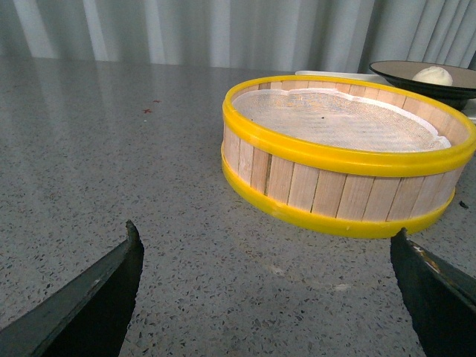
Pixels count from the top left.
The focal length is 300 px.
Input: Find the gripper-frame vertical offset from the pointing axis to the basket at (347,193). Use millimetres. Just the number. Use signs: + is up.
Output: -36
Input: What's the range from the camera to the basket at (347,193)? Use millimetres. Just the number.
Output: 200
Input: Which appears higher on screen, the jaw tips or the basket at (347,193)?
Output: the basket at (347,193)
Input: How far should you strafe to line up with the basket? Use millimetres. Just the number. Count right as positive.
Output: 66
